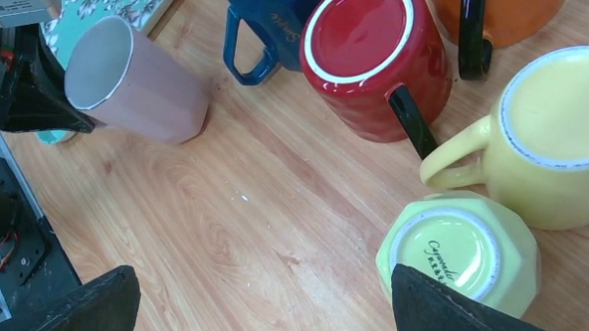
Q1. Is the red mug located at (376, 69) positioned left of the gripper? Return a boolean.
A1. False

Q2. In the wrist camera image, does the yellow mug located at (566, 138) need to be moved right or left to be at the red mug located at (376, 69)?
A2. Left

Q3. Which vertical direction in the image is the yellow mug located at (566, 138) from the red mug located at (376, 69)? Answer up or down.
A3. Down

